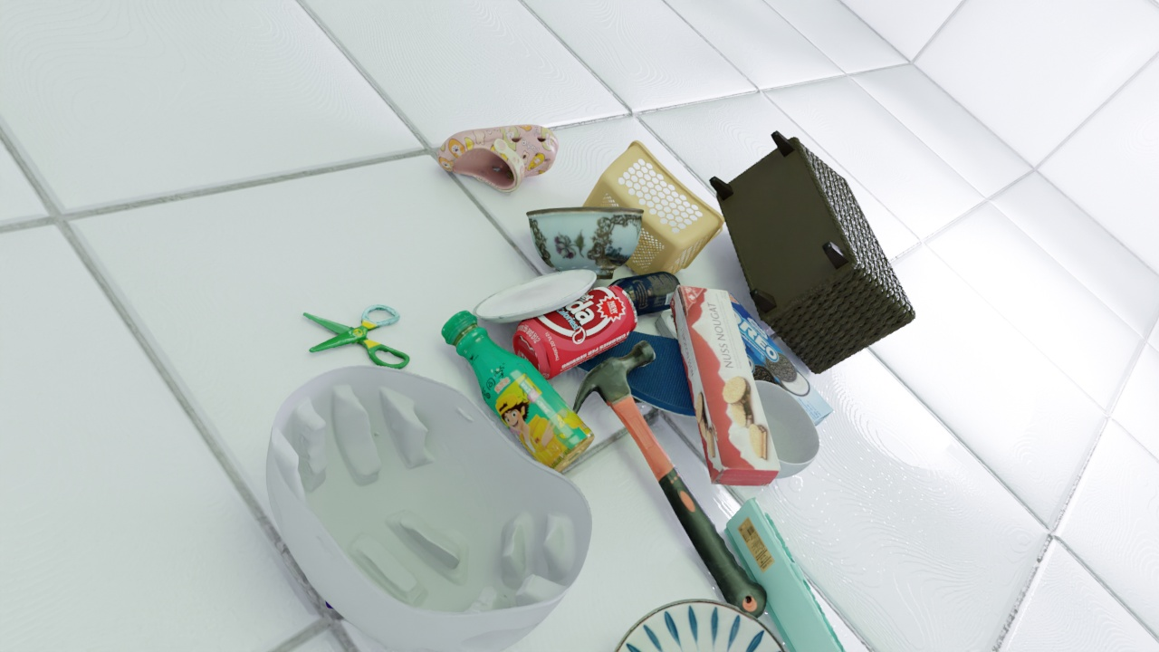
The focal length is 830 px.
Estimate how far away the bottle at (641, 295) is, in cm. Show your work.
Edge pixels: (611, 285), (669, 273)
Actual size ≈ 8.2 cm
Size in pixels = √((669 − 611)² + (285 − 273)²) = 59 px
Distance from the camera = focal length × actual size / size in pixels = 830 × 8.2 / 59 = 115.4 cm
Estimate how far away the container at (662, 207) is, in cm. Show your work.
Edge pixels: (601, 174), (695, 258)
Actual size ≈ 19.0 cm
Size in pixels = √((695 − 601)² + (258 − 174)²) = 126 px
Distance from the camera = focal length × actual size / size in pixels = 830 × 19.0 / 126 = 125.2 cm
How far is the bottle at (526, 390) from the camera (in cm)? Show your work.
Edge pixels: (450, 317), (576, 460)
Actual size ≈ 21.4 cm
Size in pixels = √((576 − 450)² + (460 − 317)²) = 191 px
Distance from the camera = focal length × actual size / size in pixels = 830 × 21.4 / 191 = 93.0 cm
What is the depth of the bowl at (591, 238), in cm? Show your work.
Edge pixels: (528, 224), (642, 226)
Actual size ≈ 15.4 cm
Size in pixels = √((642 − 528)² + (226 − 224)²) = 114 px
Distance from the camera = focal length × actual size / size in pixels = 830 × 15.4 / 114 = 112.1 cm
